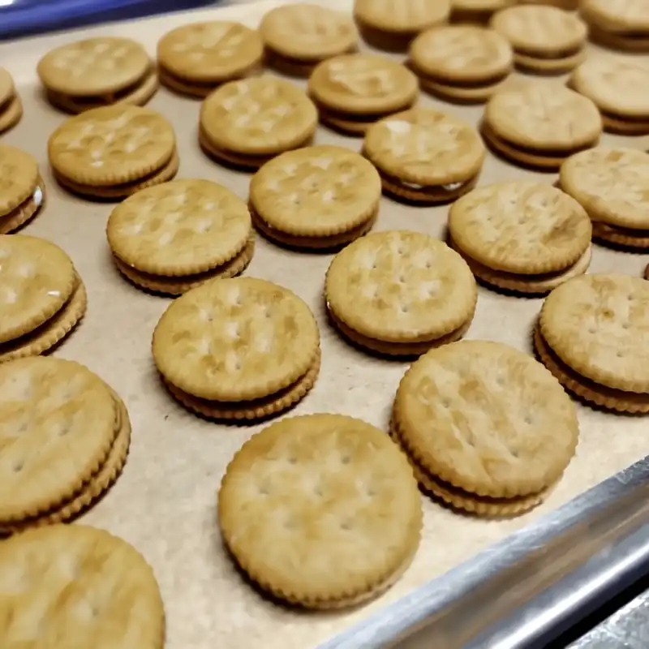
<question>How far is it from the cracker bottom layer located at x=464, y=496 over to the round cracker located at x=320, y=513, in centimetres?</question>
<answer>Around 3.7 centimetres.</answer>
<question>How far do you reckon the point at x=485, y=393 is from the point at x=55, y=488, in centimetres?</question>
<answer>Around 11.1 centimetres.</answer>
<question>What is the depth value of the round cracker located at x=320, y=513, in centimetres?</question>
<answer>Around 26.0 centimetres.</answer>
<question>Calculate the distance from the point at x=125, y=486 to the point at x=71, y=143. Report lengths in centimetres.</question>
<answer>Around 13.2 centimetres.</answer>
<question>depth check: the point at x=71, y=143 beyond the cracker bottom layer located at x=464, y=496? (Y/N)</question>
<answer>Y.</answer>
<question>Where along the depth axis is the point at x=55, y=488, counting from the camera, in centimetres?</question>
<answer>Around 26.3 centimetres.</answer>
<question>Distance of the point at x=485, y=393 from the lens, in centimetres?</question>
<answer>Around 28.6 centimetres.</answer>
